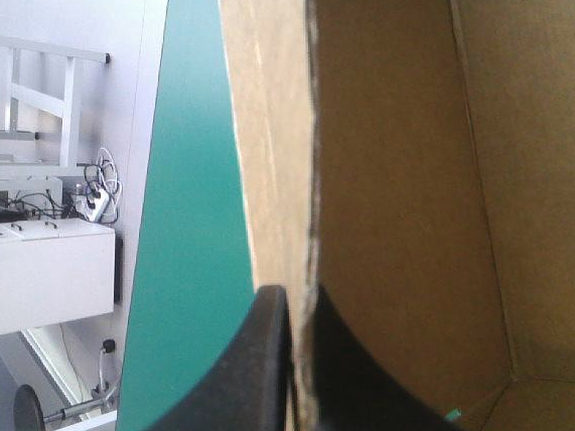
viewer distance to the point at x=79, y=324 ... 2.7 m
viewer distance to the point at x=128, y=277 ... 2.2 m
viewer distance to the point at x=127, y=247 ... 2.2 m
viewer distance to the point at x=68, y=358 ... 2.8 m
viewer distance to the point at x=20, y=392 ... 2.1 m
3D dist the point at x=79, y=324 to the point at x=239, y=425 ... 2.9 m
